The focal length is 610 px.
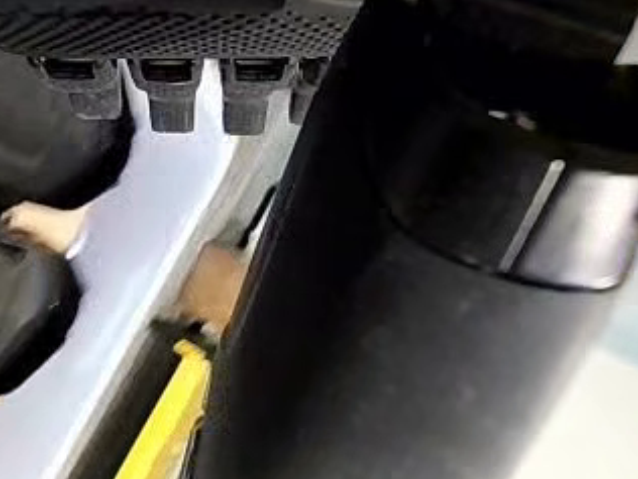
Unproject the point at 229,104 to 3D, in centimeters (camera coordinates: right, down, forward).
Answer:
(-2.2, -3.3, 14.8)

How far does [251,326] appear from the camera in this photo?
2.79 inches

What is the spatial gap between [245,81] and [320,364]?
83 millimetres

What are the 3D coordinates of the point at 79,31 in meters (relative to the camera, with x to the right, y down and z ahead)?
(-0.033, -0.029, 0.079)

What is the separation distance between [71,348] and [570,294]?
506mm

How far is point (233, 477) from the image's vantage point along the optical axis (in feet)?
0.249

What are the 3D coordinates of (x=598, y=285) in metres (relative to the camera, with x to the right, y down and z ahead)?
(0.025, 0.004, 0.061)

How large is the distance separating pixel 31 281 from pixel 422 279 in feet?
1.324

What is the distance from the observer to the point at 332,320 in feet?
0.207

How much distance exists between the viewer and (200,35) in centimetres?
8.4

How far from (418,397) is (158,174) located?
0.467 m

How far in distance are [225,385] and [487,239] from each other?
3.7cm

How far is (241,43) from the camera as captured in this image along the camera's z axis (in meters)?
0.089

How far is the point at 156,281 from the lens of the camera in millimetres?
518

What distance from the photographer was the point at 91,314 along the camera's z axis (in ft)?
1.655

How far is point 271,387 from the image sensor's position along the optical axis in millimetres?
69

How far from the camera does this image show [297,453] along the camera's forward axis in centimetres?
7.1

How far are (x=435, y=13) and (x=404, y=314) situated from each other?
28mm
